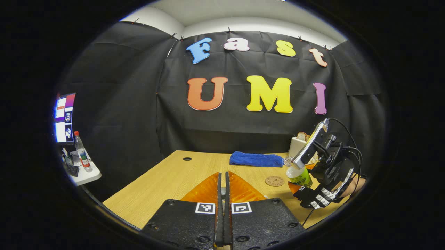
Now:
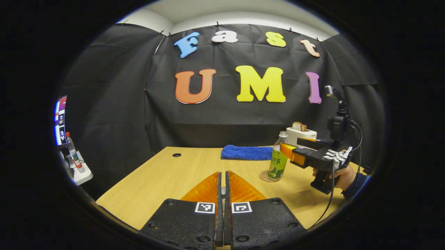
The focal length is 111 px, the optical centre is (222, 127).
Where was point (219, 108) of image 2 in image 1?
[230, 116]
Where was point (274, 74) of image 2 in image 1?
[283, 84]
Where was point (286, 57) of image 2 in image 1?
[295, 67]
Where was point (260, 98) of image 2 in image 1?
[268, 108]
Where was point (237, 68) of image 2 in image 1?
[248, 78]
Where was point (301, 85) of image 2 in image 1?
[308, 96]
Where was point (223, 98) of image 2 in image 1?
[233, 107]
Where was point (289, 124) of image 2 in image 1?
[295, 133]
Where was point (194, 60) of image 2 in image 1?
[206, 67]
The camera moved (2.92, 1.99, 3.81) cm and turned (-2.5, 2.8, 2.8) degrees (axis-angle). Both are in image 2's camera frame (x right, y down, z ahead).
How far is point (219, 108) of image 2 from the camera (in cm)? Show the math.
Match in image 1: (230, 116)
Lens distortion: small
Without the rotation = (230, 116) rotated by (2.5, -2.8, -2.8) degrees = (224, 111)
Shift in x = 224 - 219 = 5 px, too small to triangulate
Depth by eye ≈ 70.4 cm
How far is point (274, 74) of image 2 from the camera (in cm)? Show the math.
Match in image 1: (283, 84)
Lens distortion: too large to triangulate
Depth by eye ≈ 63.9 cm
